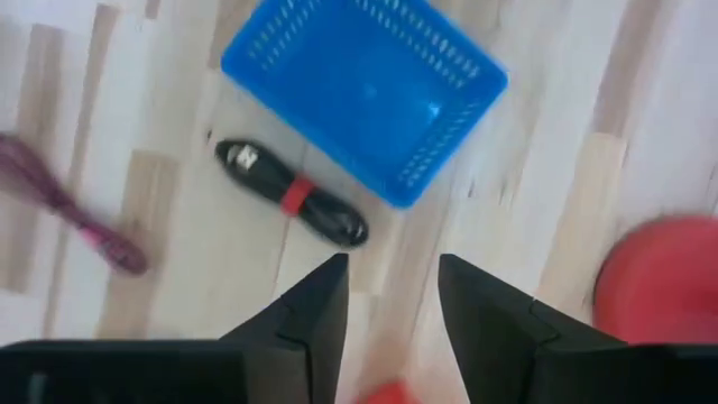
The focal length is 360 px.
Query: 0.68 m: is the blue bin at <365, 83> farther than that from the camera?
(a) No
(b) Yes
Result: a
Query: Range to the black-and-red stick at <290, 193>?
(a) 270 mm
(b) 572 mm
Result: a
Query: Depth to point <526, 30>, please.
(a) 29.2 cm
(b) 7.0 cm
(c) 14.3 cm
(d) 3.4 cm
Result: a
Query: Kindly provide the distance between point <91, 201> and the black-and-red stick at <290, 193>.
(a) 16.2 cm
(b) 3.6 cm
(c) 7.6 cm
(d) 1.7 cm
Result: a
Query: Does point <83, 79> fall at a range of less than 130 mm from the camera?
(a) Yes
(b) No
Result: b
